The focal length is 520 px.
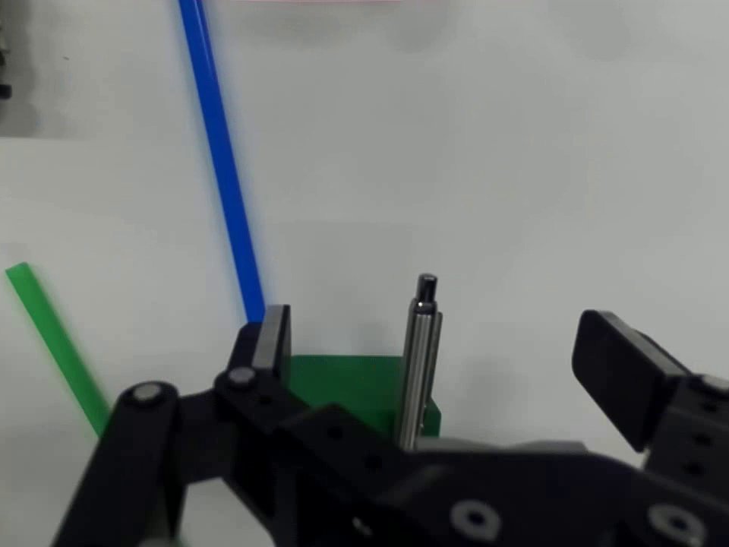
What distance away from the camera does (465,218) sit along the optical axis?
0.213 meters

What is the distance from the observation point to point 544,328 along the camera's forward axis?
230 millimetres

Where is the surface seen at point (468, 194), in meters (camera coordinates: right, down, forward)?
(0.041, -0.031, 0.211)

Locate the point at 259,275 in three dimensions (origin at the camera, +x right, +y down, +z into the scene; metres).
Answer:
(-0.042, 0.001, 0.203)

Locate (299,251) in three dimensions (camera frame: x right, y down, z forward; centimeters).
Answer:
(-2.6, -0.9, 20.5)

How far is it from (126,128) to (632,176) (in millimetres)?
198

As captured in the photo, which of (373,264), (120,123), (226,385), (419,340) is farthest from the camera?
(373,264)

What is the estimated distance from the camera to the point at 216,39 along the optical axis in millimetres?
182

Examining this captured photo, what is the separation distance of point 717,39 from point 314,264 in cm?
17.8

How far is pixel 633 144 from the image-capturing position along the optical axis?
21.7 centimetres

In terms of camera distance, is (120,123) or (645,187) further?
(645,187)

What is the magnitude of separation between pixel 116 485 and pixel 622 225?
0.211 m

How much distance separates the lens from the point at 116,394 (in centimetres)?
20.5

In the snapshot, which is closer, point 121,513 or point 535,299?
point 121,513

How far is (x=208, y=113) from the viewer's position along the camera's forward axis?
18.5 centimetres

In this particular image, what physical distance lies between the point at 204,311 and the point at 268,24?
0.110m

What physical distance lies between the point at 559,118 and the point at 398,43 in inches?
2.74

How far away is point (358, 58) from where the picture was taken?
0.192 m

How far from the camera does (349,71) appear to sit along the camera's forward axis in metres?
0.193

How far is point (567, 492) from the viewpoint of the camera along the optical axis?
0.282ft

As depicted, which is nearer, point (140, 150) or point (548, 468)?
point (548, 468)

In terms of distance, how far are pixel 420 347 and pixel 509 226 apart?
82 millimetres

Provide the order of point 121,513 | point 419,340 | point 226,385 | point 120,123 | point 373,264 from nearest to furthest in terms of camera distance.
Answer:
point 121,513, point 226,385, point 419,340, point 120,123, point 373,264
